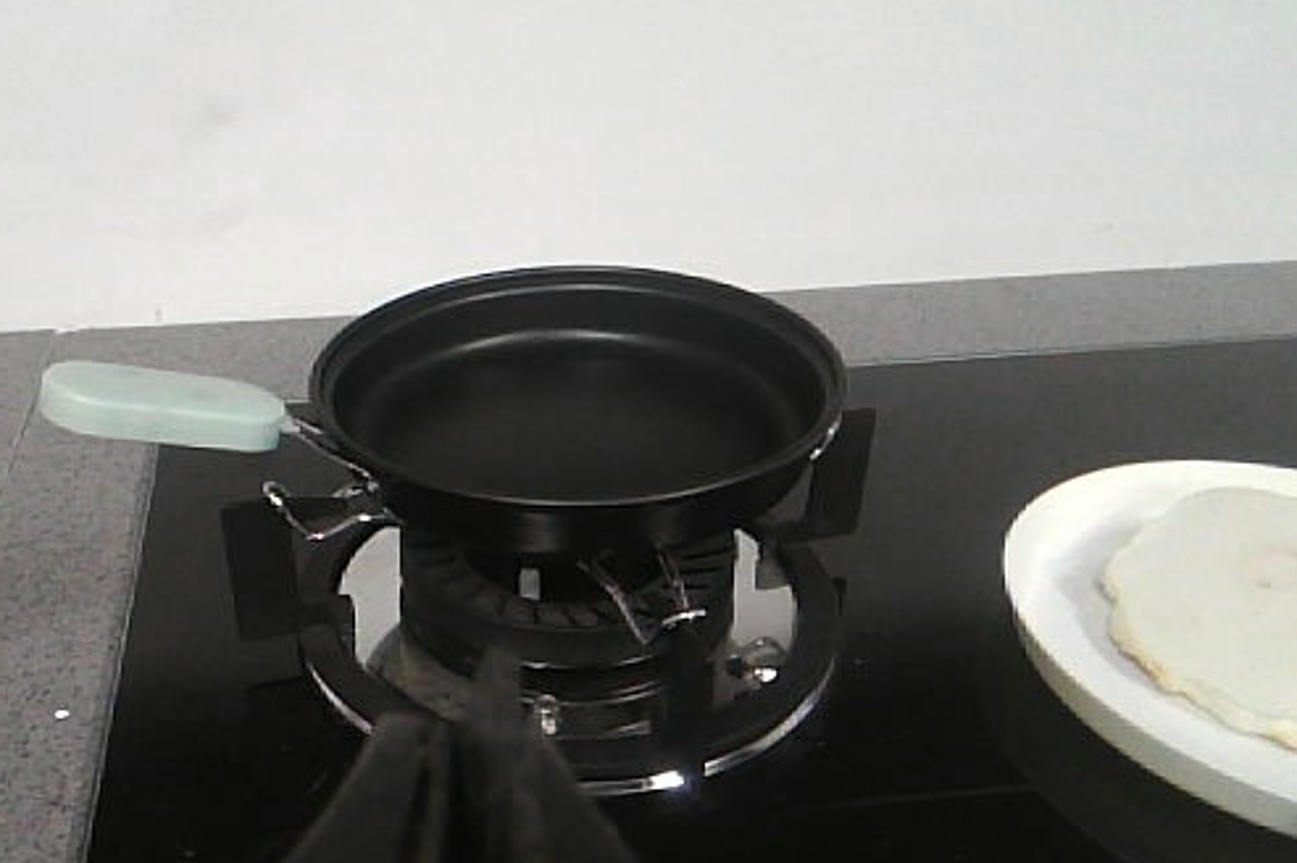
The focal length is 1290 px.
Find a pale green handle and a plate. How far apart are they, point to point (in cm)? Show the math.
Pale green handle: pixel (106, 401), depth ≈ 33.3 cm
Plate: pixel (1058, 545), depth ≈ 44.4 cm
Gap in the image plane ≈ 29.8 cm
Depth gap = 44.4 - 33.3 = 11.1 cm
Total distance = √(gap in the image plane² + depth gap²) = √(29.8² + 11.1²) = 31.8 cm
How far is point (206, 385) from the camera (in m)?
0.35
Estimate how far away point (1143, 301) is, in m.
0.67
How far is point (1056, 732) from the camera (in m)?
0.39
